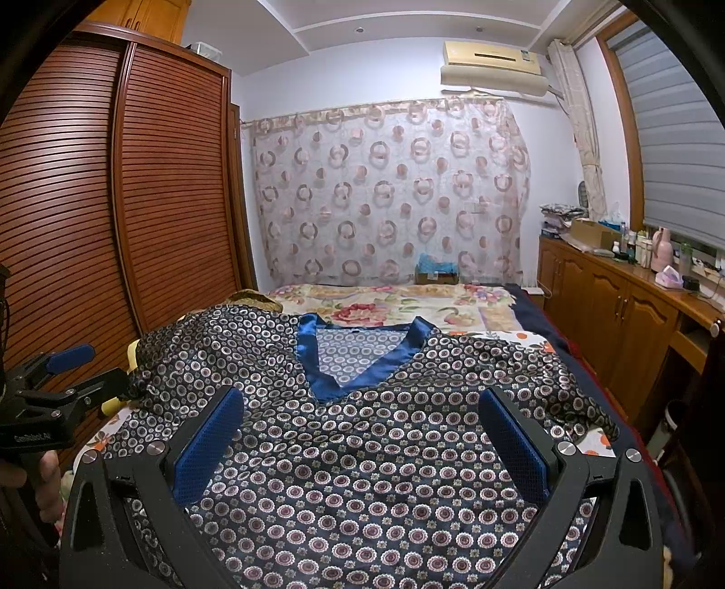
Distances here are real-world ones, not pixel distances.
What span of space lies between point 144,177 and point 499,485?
125.8 centimetres

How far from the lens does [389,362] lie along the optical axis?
1.366 ft

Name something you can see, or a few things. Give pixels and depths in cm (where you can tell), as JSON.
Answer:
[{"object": "wooden cabinet", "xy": [628, 302]}, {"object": "floral bedspread", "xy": [408, 304], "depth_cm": 130.8}]

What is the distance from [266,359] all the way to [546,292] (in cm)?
212.1

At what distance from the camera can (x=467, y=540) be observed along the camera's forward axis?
0.150 meters

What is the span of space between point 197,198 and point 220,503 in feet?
4.147

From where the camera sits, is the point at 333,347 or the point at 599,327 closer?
the point at 333,347

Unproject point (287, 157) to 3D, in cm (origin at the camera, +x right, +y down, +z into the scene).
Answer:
(-60.2, -124.3, 201.4)

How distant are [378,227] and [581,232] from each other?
1.483 metres

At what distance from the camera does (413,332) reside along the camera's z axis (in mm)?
460

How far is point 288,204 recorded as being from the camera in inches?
84.97

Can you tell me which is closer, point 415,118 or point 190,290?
point 190,290

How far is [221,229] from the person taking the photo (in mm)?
1263

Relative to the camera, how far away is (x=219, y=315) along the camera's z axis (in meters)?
0.474

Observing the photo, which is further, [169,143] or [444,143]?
[444,143]

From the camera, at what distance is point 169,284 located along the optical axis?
0.946m

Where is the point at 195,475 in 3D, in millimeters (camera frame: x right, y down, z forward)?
(-52, 52, 65)

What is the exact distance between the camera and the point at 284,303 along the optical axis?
139.5 centimetres
